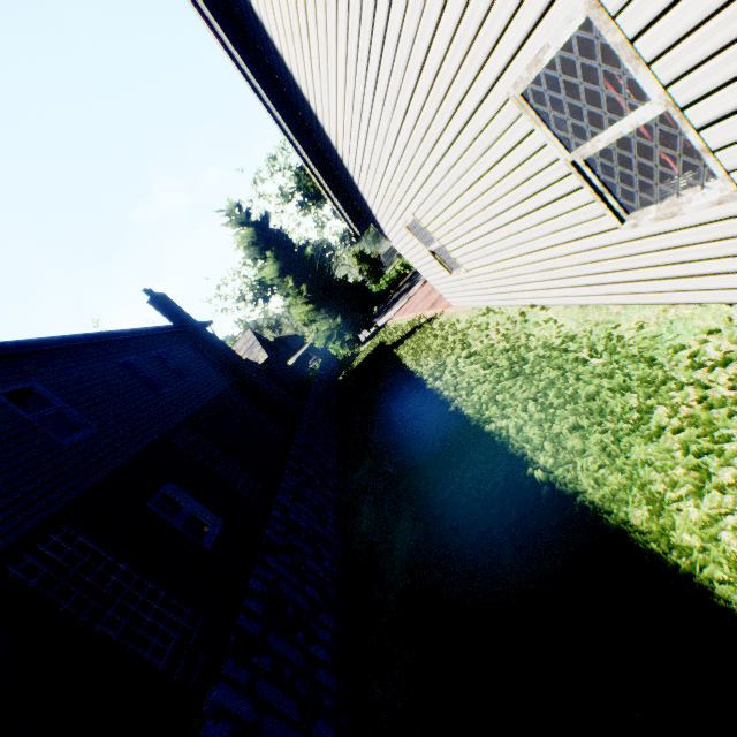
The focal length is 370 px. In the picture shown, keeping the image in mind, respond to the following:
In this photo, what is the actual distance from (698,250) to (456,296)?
6494 mm

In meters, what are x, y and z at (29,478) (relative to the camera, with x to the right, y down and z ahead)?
(-5.62, 1.82, 6.11)

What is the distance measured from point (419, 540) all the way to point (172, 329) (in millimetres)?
14624

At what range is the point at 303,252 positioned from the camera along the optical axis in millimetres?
28266

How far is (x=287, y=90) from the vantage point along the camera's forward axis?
6703 mm

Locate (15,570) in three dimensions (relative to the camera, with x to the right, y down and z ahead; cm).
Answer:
(-473, 271, 493)

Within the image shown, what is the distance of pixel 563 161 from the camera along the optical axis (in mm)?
3201

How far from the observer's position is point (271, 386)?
58.6 feet

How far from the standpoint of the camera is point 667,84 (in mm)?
2170

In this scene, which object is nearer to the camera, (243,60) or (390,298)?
(243,60)

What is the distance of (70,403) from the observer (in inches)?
320

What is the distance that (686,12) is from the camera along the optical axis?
73.0 inches

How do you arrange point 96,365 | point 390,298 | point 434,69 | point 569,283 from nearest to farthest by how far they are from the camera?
point 434,69 → point 569,283 → point 96,365 → point 390,298

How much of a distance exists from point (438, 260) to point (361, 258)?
36.0m

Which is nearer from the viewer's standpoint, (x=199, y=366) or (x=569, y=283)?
(x=569, y=283)

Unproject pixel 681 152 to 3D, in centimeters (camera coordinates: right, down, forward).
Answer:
(236, -163, 278)

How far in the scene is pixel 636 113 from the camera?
2426 millimetres

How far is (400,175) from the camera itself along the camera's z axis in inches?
237

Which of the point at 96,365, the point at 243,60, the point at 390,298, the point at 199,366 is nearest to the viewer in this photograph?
the point at 243,60

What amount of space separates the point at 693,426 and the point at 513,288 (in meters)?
4.09

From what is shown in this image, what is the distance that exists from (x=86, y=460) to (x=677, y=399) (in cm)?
921

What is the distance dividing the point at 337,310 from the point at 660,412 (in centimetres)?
2641

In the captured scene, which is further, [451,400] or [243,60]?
[243,60]
